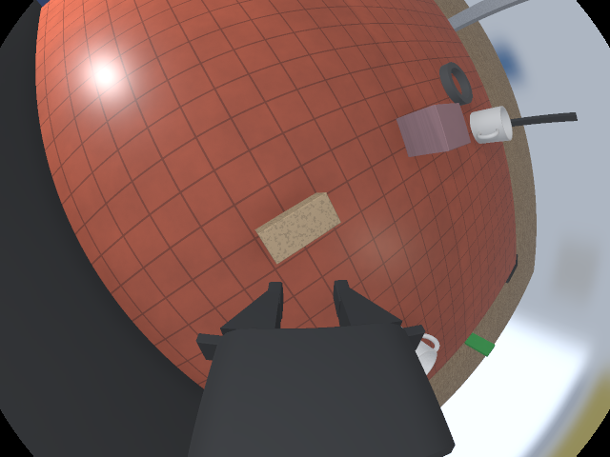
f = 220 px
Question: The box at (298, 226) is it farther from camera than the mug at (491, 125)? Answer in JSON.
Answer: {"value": false}

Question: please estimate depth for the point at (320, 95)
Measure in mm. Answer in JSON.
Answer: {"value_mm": 263}

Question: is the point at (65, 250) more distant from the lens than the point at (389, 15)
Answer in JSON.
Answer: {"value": false}

